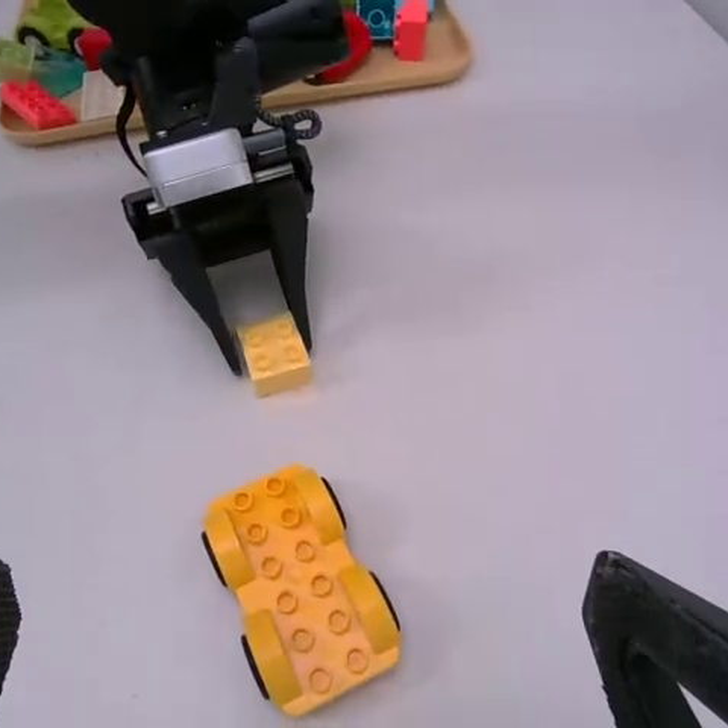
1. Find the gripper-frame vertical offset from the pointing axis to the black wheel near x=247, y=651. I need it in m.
0.130 down
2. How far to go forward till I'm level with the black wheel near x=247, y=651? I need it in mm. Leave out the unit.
93
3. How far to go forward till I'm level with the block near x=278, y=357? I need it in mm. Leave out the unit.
217
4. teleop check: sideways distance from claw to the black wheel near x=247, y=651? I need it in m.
0.020 left
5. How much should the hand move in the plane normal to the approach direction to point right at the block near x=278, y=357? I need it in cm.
1.0 left / 5.8 down
